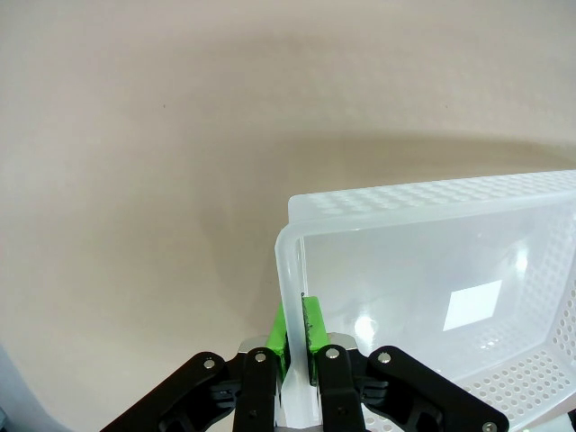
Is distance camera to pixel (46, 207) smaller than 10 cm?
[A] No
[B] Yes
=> A
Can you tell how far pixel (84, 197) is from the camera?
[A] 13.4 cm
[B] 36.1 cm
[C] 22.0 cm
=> C
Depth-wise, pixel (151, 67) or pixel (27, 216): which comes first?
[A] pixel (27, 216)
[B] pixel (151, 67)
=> B
